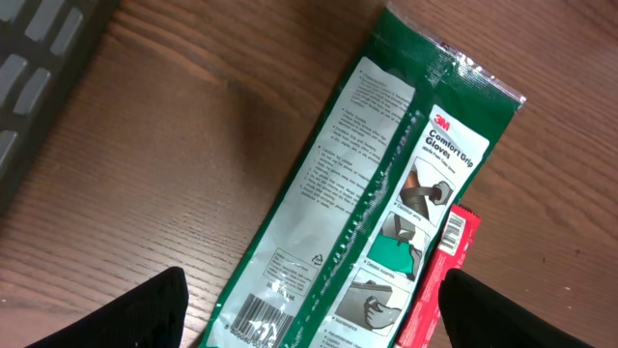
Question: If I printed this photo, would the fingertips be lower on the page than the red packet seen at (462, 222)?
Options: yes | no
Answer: yes

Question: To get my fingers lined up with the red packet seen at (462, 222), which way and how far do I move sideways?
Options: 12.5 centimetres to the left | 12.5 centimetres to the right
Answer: 12.5 centimetres to the right

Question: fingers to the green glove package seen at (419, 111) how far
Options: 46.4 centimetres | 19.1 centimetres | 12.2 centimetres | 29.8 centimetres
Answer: 19.1 centimetres

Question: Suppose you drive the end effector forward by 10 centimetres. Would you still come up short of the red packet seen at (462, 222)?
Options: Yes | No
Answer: Yes

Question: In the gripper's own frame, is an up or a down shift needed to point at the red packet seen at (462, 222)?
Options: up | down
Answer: down

